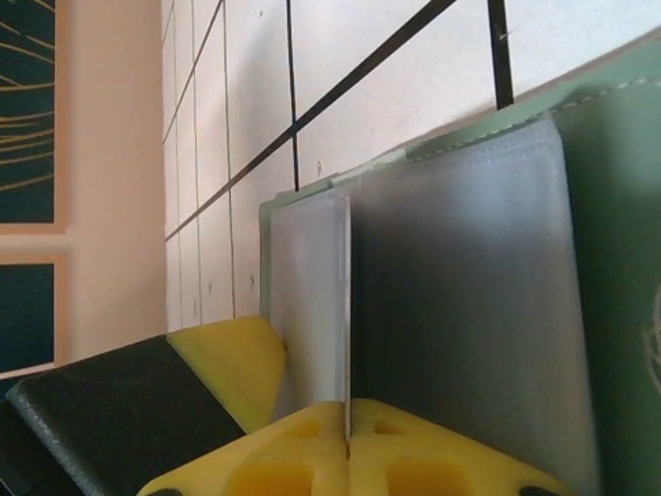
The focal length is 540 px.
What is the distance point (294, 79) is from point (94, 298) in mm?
493

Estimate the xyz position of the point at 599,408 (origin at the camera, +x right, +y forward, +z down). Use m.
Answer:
(0.031, 0.063, 0.019)

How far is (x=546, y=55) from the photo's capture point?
0.076 meters

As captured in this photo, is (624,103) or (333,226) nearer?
(624,103)

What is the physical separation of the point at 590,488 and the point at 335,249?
0.077 m

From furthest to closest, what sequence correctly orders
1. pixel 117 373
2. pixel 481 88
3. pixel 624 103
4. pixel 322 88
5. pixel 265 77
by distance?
pixel 265 77, pixel 322 88, pixel 117 373, pixel 481 88, pixel 624 103

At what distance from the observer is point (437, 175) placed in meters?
0.093

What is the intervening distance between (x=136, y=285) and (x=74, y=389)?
0.505 metres

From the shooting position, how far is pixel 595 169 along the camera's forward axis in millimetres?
63

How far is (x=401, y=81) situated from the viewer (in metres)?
0.113

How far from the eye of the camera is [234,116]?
25.9cm

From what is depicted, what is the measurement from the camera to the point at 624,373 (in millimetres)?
60

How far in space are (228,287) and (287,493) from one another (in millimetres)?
208

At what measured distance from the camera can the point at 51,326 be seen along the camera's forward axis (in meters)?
0.576

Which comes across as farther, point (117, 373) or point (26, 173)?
point (26, 173)

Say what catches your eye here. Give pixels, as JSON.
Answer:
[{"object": "thin dark sheet", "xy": [348, 296]}]

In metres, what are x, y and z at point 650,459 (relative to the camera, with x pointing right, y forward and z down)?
(0.034, 0.058, 0.023)

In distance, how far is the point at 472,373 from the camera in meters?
0.083
